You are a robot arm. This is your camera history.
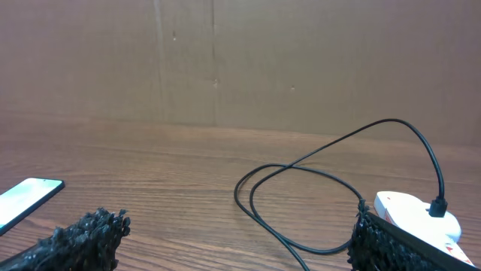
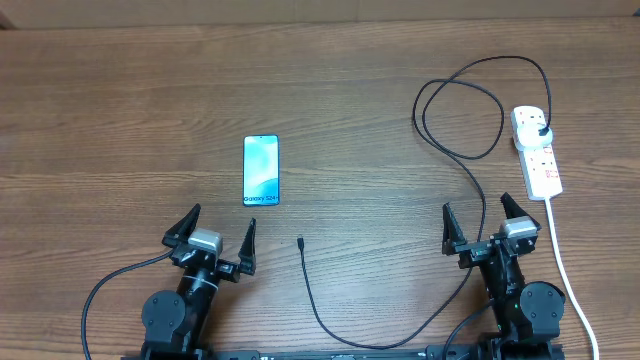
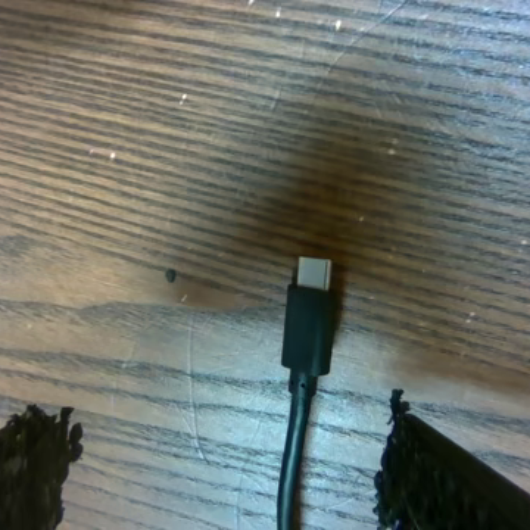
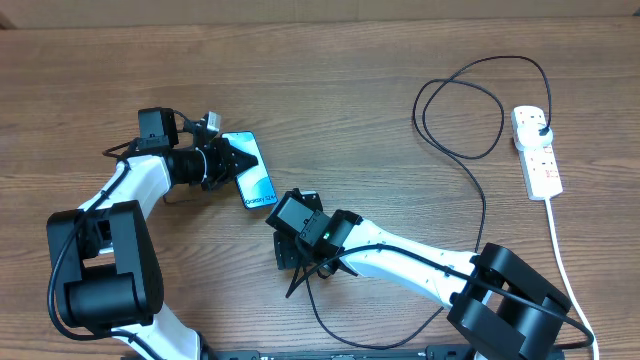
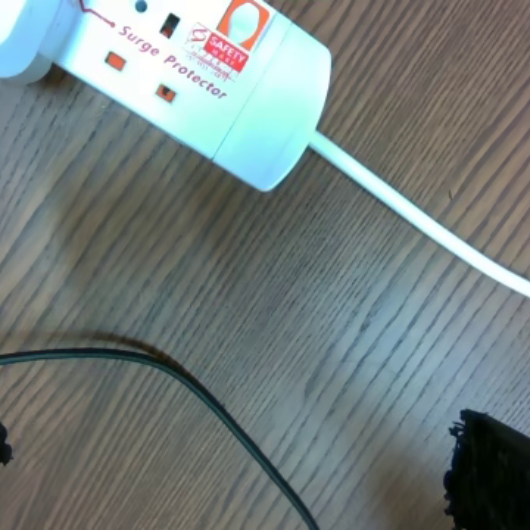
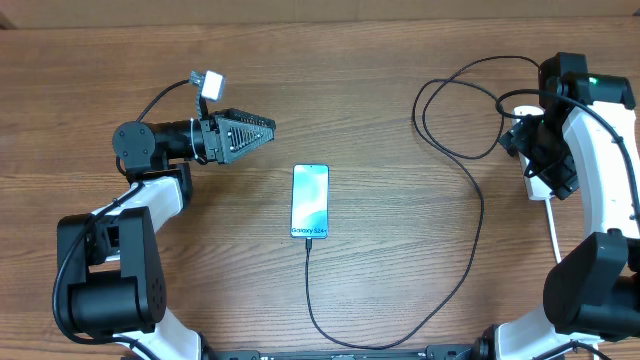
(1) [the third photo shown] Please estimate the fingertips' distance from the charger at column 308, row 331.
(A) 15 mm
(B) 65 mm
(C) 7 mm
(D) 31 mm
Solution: D
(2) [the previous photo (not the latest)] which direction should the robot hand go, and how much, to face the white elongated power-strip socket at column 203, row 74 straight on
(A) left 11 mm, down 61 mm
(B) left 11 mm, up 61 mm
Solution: B
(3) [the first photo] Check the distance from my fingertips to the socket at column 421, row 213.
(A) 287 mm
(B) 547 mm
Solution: A
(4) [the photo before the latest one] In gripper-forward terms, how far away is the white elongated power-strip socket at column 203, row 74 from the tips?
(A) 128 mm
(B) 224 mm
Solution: A
